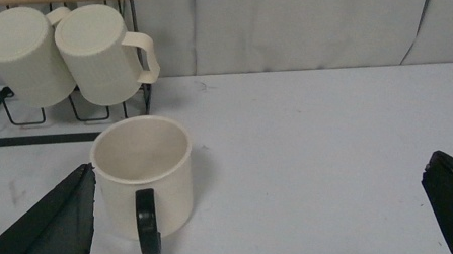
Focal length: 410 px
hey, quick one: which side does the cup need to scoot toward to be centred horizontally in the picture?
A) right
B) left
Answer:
A
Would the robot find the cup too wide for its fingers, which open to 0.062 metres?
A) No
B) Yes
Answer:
B
